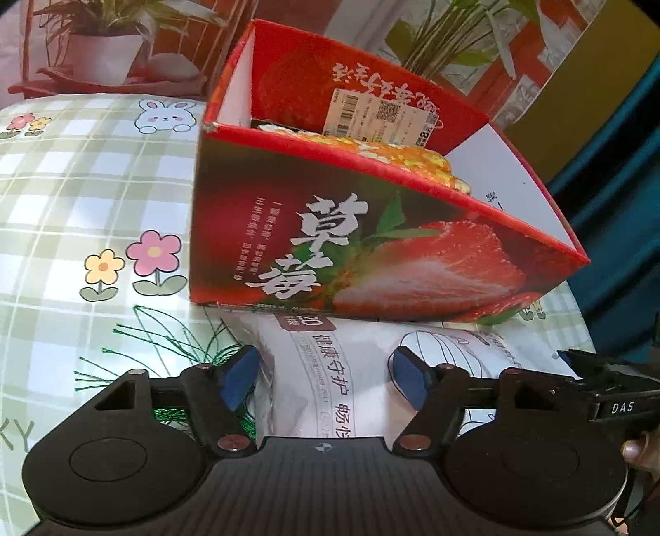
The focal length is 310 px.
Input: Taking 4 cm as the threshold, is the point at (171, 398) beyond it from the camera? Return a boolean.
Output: true
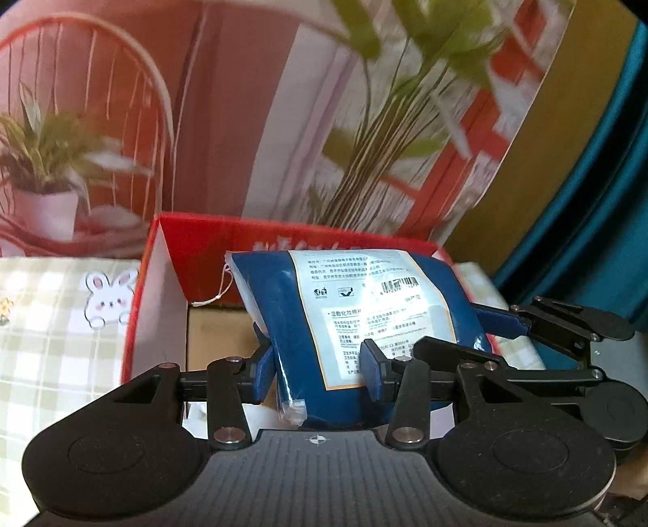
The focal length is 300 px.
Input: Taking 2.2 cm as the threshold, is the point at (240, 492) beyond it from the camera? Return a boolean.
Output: true
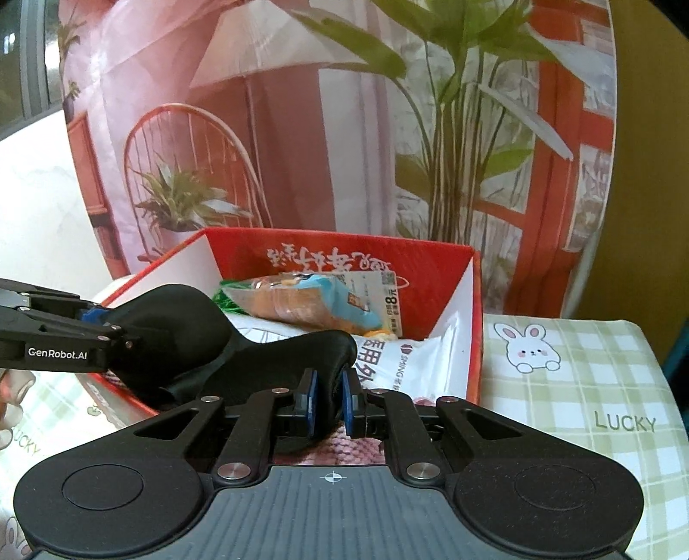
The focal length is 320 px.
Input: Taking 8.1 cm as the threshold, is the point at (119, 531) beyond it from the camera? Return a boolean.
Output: false
